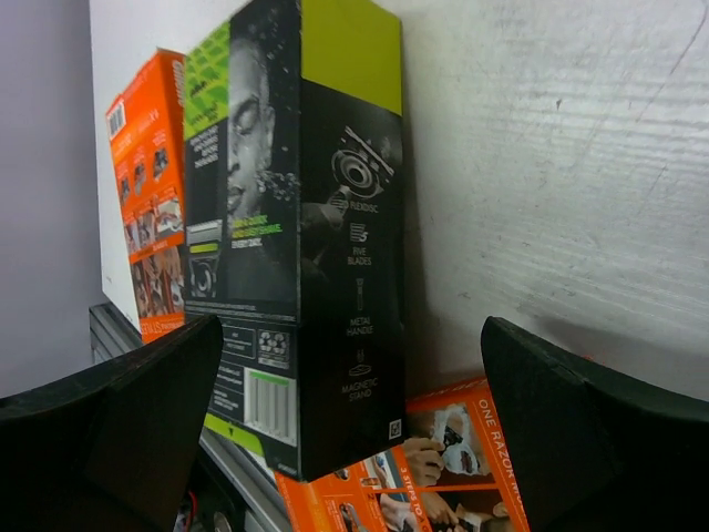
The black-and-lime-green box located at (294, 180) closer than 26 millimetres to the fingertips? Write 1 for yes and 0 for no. 0
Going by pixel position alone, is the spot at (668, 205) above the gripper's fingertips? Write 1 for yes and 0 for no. 1
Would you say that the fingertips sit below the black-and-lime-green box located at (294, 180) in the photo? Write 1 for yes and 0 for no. 1
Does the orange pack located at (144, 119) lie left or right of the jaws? left
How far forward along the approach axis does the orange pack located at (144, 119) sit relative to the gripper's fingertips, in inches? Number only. 6.5
